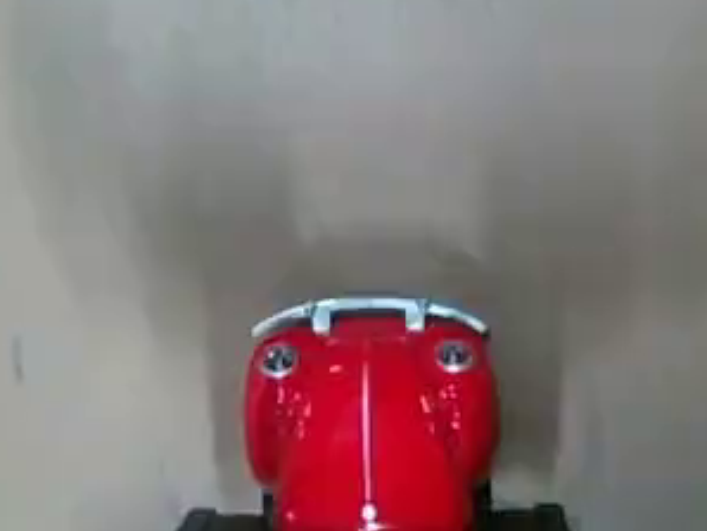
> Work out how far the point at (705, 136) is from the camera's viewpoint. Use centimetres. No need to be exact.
17 centimetres
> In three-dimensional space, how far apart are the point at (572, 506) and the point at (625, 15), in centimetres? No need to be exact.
10 centimetres
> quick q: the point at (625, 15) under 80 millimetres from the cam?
no
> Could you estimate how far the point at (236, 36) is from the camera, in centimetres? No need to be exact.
17 centimetres
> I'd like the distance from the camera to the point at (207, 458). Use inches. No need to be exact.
7 inches
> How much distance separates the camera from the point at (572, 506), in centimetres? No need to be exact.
19 centimetres
